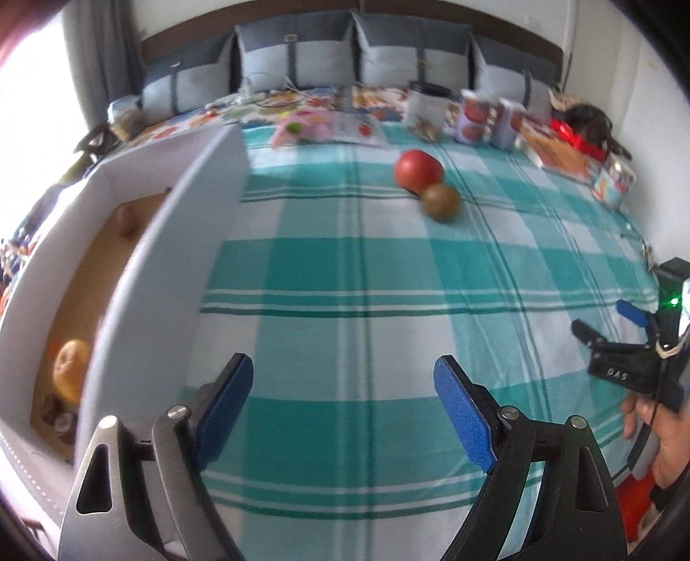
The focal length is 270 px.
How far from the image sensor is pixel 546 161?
0.42 m

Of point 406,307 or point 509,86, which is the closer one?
point 406,307

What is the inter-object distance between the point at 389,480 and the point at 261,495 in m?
0.10

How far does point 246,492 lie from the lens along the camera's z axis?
0.491 ft

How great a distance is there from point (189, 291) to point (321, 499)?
0.700ft

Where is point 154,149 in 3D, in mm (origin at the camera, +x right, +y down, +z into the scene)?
(-298, -215, 305)

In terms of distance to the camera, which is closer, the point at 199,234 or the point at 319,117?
the point at 199,234

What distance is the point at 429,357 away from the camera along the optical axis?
21.6 cm

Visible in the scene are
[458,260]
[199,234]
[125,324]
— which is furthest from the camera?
[458,260]

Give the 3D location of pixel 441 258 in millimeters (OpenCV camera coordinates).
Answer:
(111, -29, 280)

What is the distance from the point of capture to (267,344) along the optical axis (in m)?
0.23

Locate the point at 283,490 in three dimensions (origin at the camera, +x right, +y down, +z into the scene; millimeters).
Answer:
(-44, 156, 153)

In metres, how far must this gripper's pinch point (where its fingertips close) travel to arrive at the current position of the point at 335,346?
0.10

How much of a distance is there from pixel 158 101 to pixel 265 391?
5.038 ft

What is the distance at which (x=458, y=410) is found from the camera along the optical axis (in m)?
0.08

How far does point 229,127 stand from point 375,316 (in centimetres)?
30.5

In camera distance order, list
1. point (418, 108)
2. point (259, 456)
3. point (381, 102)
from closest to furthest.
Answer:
point (259, 456), point (418, 108), point (381, 102)

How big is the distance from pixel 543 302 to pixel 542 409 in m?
0.13

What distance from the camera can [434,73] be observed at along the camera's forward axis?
3.015 ft

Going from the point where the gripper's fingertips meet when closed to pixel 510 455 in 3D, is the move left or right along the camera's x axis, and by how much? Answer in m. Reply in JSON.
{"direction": "right", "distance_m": 0.045}

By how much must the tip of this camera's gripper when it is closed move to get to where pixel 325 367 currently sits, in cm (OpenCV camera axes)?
(-1.3, 3.4, 8.3)

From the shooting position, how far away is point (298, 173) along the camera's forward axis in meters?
0.38

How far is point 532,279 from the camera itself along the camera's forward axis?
0.857 feet

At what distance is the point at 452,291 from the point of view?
0.838 feet

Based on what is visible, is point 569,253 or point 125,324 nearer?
point 125,324

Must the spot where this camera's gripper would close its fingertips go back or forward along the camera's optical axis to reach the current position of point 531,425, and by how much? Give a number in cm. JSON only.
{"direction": "back", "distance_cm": 7.2}

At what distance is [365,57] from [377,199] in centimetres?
111.4
